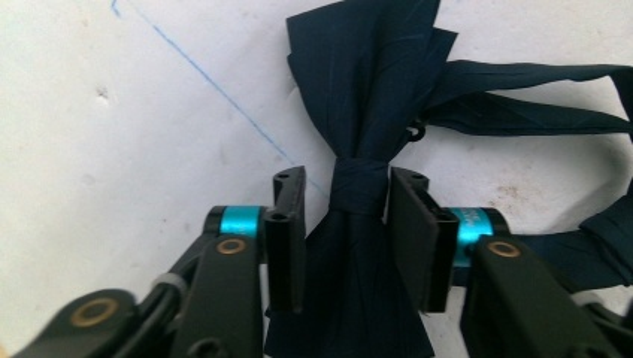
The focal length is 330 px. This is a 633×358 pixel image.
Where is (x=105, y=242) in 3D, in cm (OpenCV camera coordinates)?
(-8.1, 2.4, 12.4)

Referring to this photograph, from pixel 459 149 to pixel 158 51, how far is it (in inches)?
4.46

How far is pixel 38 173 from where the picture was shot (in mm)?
126

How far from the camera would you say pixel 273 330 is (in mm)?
89

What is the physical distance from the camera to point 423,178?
8.5 centimetres

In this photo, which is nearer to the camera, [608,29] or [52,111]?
[608,29]

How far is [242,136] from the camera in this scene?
0.117 metres

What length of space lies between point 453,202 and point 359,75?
5.4 cm

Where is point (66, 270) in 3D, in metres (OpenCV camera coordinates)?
(-0.098, 0.036, 0.126)

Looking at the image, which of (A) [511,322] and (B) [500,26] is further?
(B) [500,26]

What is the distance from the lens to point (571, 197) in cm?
10.5

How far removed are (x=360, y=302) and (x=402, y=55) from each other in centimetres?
6.5

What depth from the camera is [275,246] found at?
2.65 inches

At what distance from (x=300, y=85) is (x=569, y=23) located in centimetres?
9.0

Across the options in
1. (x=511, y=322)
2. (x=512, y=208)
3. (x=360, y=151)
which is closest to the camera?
(x=511, y=322)

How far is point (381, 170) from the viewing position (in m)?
0.086

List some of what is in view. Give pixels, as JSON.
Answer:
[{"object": "dark bow tie", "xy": [362, 185]}]

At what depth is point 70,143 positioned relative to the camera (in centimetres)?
12.4
